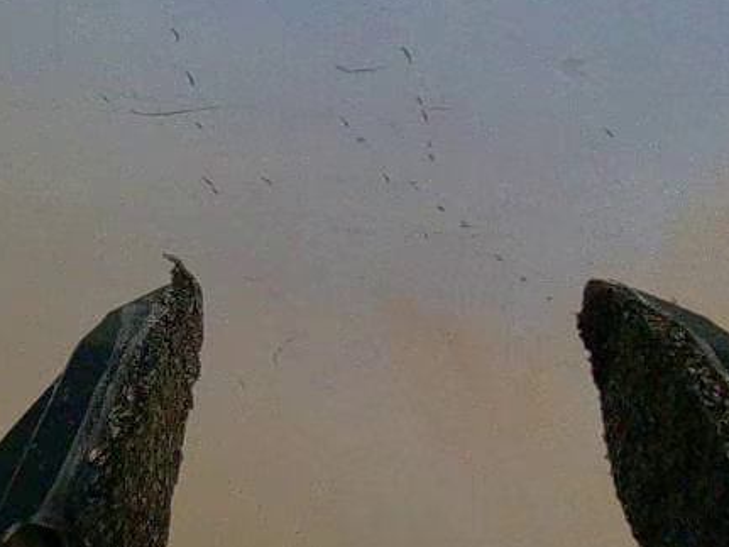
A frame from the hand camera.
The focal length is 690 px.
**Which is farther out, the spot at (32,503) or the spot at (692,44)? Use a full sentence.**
Between the spot at (692,44) and the spot at (32,503), the one that lies farther from the camera is the spot at (692,44).

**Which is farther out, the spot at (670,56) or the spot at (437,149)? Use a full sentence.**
Between the spot at (437,149) and the spot at (670,56), the one that lies farther from the camera is the spot at (437,149).

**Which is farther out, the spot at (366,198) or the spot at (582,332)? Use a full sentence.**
Between the spot at (582,332) and the spot at (366,198), the one that lies farther from the camera is the spot at (366,198).

